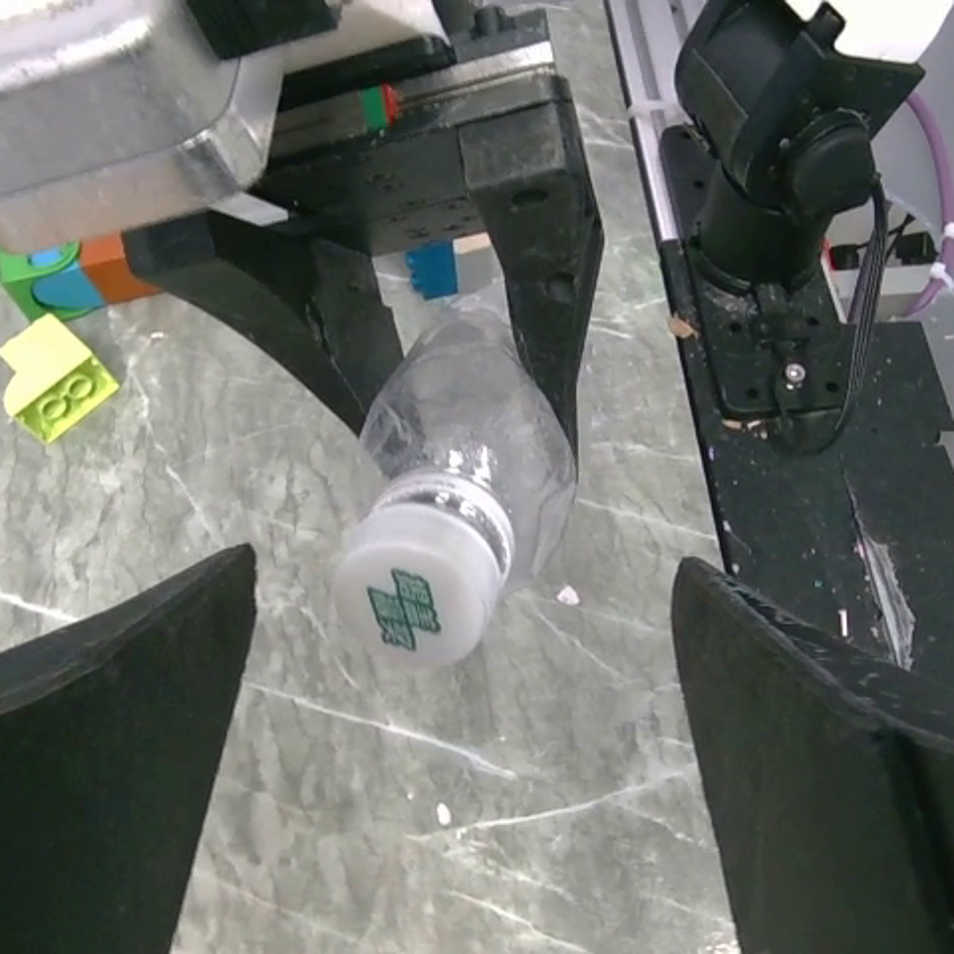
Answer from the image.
Operator: In terms of actual size, which is smaller: the white cap at (x=420, y=577) or the yellow-green block at (x=62, y=382)?
Robot: The white cap.
Operator: To be centred horizontally in the shot, must the yellow-green block at (x=62, y=382) move to the right or to the left?
Robot: Right.
Operator: To get the yellow-green block at (x=62, y=382) to the white cap at (x=420, y=577), which way does it have to go in the frame: down or up?
Robot: Down.
Operator: To reach the bottle at (x=464, y=438), which is stationary, would the yellow-green block at (x=62, y=382) move closer to the camera or farther from the camera?
Robot: Closer.
Operator: The yellow-green block at (x=62, y=382): which way does the white cap at (x=420, y=577) have to move to get there, right or left?
Robot: Left.
Operator: When the white cap at (x=420, y=577) is the comparison point, does the yellow-green block at (x=62, y=382) sit farther from the camera or closer to it?
Robot: Farther.
